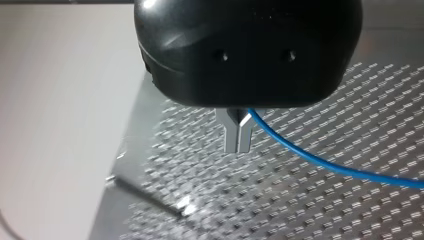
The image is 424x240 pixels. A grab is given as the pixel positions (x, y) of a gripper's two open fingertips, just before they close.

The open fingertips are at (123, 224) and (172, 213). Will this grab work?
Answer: No

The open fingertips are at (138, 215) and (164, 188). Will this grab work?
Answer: Yes

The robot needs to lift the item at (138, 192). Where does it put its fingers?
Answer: [[137, 212], [150, 183]]

